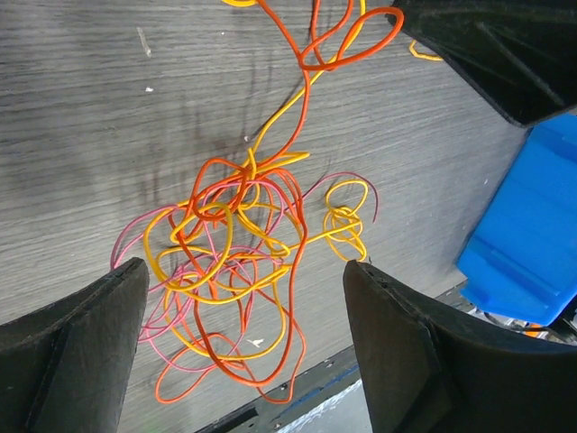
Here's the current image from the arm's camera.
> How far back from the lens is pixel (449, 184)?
approximately 36.2cm
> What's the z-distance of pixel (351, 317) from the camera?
approximately 14.1cm
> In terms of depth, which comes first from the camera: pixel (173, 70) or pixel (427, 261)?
pixel (173, 70)
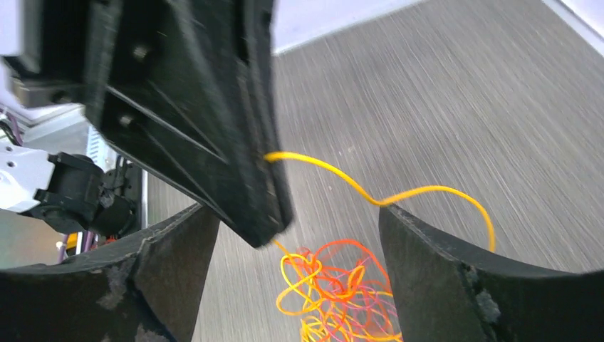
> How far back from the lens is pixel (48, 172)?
approximately 36.3cm
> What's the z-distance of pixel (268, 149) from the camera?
approximately 11.4cm
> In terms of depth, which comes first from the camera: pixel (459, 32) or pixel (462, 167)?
pixel (462, 167)
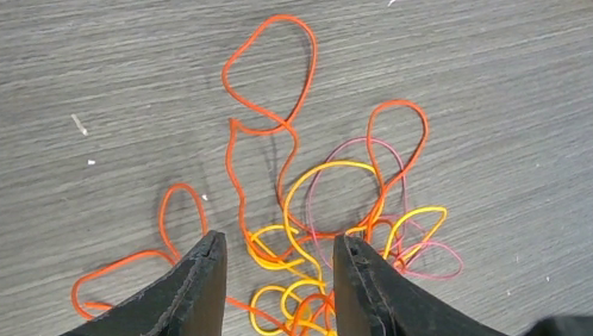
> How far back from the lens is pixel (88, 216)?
approximately 23.9cm
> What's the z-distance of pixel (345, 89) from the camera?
approximately 28.4cm
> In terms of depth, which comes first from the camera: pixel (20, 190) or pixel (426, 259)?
pixel (20, 190)
